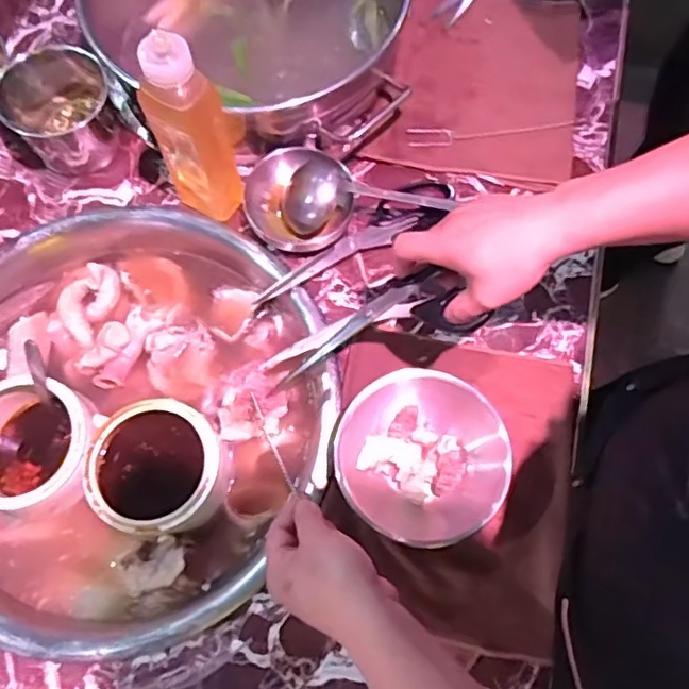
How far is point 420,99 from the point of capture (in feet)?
2.394

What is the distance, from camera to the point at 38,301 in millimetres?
695

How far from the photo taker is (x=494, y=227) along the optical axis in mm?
449

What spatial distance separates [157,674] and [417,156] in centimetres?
57.8

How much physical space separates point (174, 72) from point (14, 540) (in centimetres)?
46.2

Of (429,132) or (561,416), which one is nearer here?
(561,416)

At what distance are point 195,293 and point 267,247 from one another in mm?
101

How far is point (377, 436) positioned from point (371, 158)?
32.0 cm

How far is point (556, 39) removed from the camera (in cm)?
76.7

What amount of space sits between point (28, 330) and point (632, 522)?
0.593 metres

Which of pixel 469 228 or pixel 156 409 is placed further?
pixel 156 409

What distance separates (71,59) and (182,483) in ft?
1.526

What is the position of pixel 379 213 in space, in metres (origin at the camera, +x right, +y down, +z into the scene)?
(0.038, -0.144, 0.681)

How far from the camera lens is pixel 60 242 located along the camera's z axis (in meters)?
0.682

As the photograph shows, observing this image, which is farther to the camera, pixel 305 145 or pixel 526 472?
pixel 305 145

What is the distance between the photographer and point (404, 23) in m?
0.761

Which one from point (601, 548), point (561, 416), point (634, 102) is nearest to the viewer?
point (601, 548)

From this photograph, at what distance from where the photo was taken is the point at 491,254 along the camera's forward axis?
45.4 centimetres

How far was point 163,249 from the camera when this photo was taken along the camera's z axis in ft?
2.321

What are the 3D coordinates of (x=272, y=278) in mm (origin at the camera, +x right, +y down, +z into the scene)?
(-76, -70, 658)

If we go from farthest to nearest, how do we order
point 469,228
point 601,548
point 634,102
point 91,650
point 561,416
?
point 634,102
point 561,416
point 91,650
point 469,228
point 601,548

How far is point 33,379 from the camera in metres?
0.603

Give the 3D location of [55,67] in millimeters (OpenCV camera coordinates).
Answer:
(-307, -295, 661)
